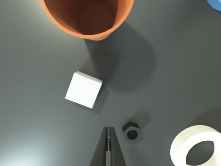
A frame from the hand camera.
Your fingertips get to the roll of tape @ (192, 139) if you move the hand 15.4 centimeters right, 5.5 centimeters down and 7.4 centimeters forward.
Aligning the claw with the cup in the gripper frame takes 3.5 centimeters left and 16.1 centimeters up.
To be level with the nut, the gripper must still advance 8.7 centimeters.
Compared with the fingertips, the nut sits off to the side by 4.8 centimeters right.
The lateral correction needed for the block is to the left.
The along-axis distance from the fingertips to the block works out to 6.1 centimeters.
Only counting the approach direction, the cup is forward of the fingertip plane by 8.4 centimeters.
